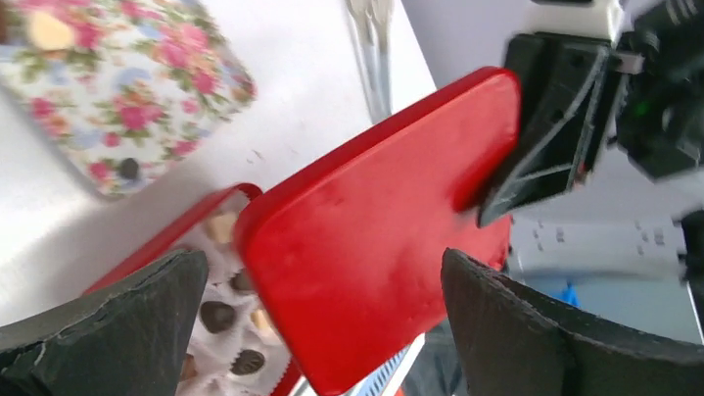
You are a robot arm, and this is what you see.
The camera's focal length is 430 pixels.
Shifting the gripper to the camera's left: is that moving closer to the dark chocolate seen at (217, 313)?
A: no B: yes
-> B: yes
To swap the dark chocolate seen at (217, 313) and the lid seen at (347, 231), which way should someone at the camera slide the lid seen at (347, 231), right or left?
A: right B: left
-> B: left
